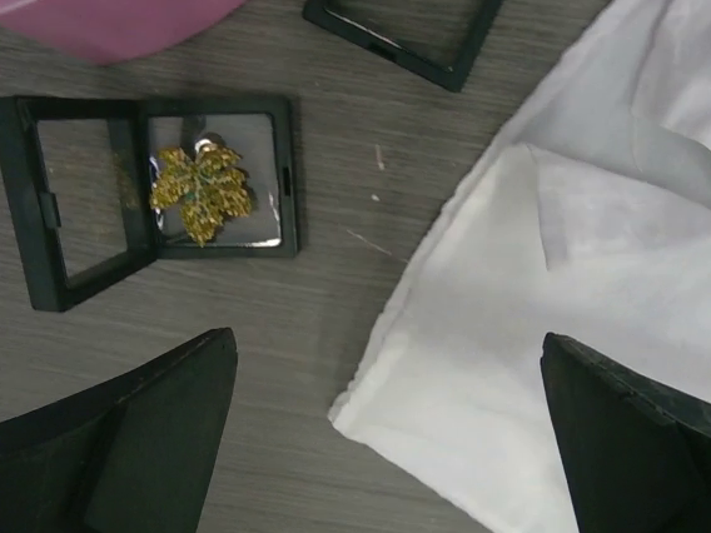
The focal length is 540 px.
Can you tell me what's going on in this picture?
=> A gripper's two dark fingers reach over a wood-look surface holding a white cloth, an open black-framed case with a glittery gold leaf-shaped ornament, part of another black frame and the edge of something pink.
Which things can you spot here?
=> I can see a white cloth, an open black-framed case, a gold leaf-shaped ornament, part of another black frame, part of a pink object and two dark gripper fingers.
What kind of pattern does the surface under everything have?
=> It has a streaky, wood-grain pattern in greyish brown.
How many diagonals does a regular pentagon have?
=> A regular pentagon has five diagonals.
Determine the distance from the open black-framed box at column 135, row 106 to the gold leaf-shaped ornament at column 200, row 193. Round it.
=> 0.04 m.
